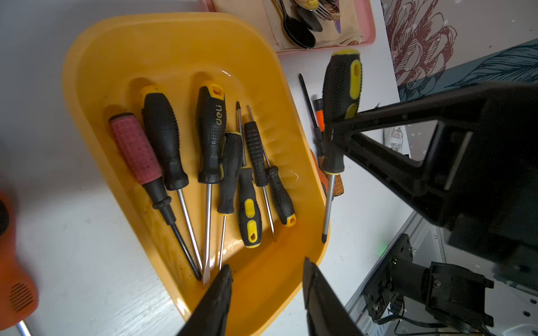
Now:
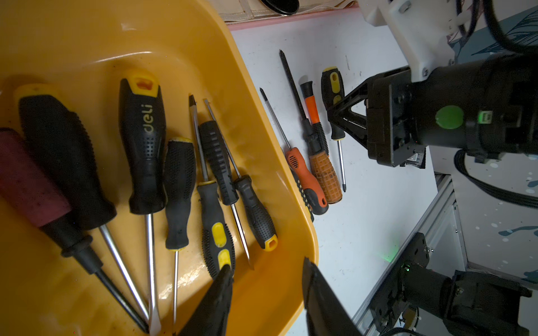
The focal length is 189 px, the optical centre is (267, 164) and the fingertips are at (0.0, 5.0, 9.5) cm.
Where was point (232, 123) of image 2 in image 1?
[267, 124]
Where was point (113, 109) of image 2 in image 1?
[193, 107]
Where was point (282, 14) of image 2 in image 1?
[303, 48]
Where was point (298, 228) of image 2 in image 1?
[313, 210]
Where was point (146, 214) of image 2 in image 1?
[208, 184]
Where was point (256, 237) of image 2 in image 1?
[279, 215]
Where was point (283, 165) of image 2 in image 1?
[308, 155]
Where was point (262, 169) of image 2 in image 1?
[288, 161]
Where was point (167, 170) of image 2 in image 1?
[226, 153]
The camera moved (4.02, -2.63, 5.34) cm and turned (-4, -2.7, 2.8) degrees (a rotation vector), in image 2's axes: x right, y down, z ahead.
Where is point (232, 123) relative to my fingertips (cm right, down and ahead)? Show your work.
Same point in image 1: (267, 124)
Lens distortion: small
With the camera's turn undone = (267, 124) rotated by (4, 2.7, -2.8) degrees = (274, 110)
Disparity in x = 274 - 232 = 42 px
Pixels from centre = 274 - 267 = 7 px
Depth = (focal length × move right - pixels from centre × move ahead) / disparity = (189 × 4.02 - 7 × 5.34) / 42 = (759.78 - 37.38) / 42 = 722.4 / 42 = 17.2 cm
Right of the camera ≈ -3.2 cm
Down from the camera ≈ -3.5 cm
Offset = (right, down, depth) - fingertips = (-3.2, -3.5, 17.2) - (0.0, 5.0, 9.5) = (-3.2, -8.5, 7.7) cm
Between the fingers? no
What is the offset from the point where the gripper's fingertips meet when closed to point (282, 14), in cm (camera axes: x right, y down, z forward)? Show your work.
Same point in image 1: (303, 48)
Lens distortion: small
With the camera's turn undone = (303, 48) rotated by (4, 2.7, -2.8) degrees = (308, 26)
Disparity in x = 308 - 282 = 26 px
Pixels from centre = 308 - 267 = 41 px
Depth = (focal length × move right - pixels from centre × move ahead) / disparity = (189 × 4.02 - 41 × 5.34) / 26 = (759.78 - 218.94) / 26 = 540.84 / 26 = 20.8 cm
Right of the camera ≈ 1.7 cm
Down from the camera ≈ -15.5 cm
Offset = (right, down, depth) - fingertips = (1.7, -15.5, 20.8) - (0.0, 5.0, 9.5) = (1.7, -20.5, 11.3) cm
Between the fingers? no
